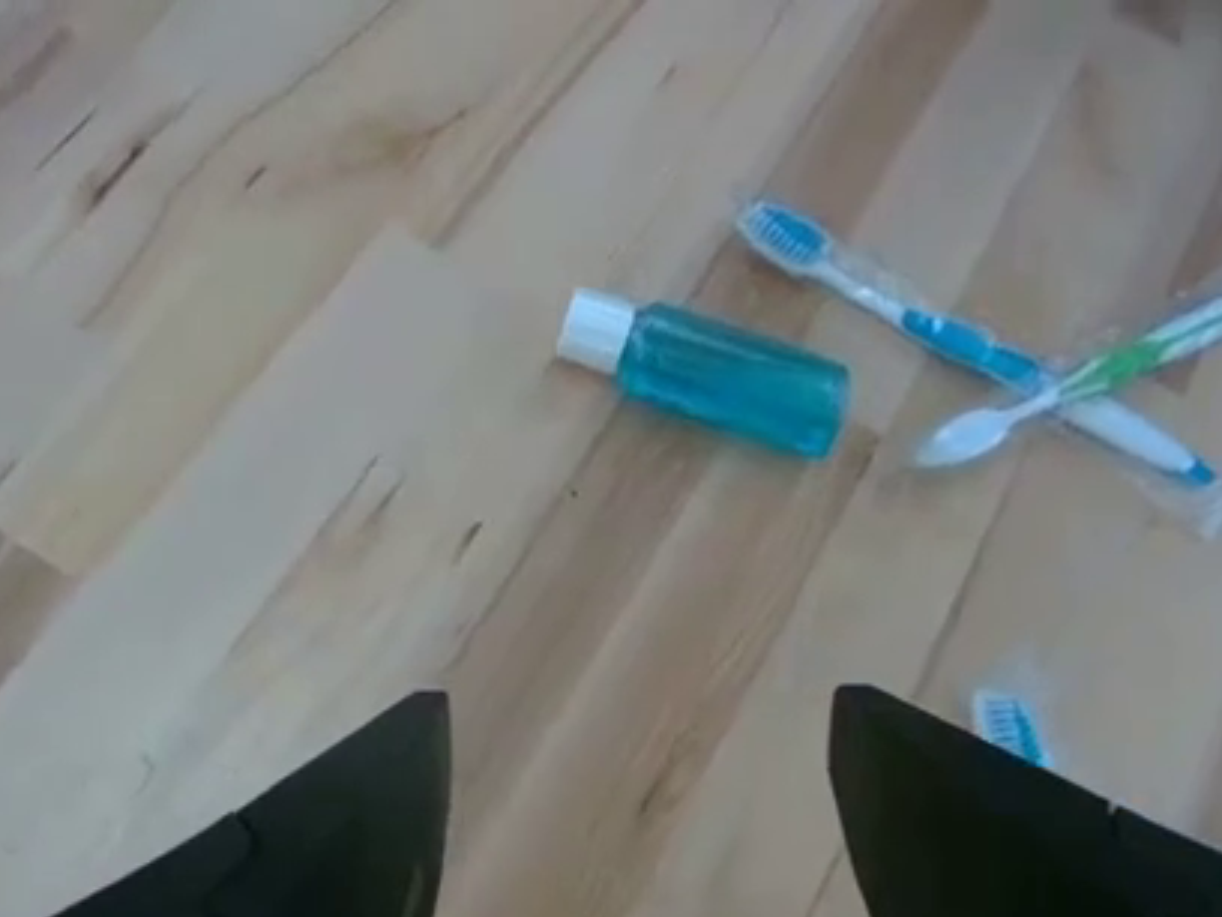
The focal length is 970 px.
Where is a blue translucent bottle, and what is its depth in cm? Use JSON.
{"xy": [693, 364], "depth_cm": 29.7}
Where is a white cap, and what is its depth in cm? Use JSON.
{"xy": [600, 316], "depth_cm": 29.7}
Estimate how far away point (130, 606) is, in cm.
26.9
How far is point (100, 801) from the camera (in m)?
0.252
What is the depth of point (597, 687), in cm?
28.0
